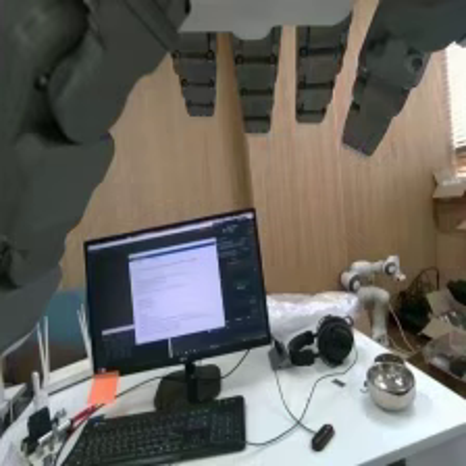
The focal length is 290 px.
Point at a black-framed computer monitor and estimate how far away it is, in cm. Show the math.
Position in the image: (186, 294)
Endpoints: (91, 322), (264, 301)
Size in pixels = √((264 − 91)² + (322 − 301)²) = 174 px
True size ≈ 53.9 cm
Depth = focal length × true size ÷ size in pixels = 290 × 53.9 ÷ 174 = 89.8 cm
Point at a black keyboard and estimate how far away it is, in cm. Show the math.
Position in the image: (215, 427)
Endpoints: (73, 450), (244, 423)
Size in pixels = √((244 − 73)² + (450 − 423)²) = 173 px
True size ≈ 43.6 cm
Depth = focal length × true size ÷ size in pixels = 290 × 43.6 ÷ 173 = 73.1 cm
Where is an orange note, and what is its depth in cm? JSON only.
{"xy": [105, 385], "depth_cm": 83.2}
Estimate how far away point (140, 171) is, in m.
2.523
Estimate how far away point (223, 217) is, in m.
0.912
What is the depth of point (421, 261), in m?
3.034
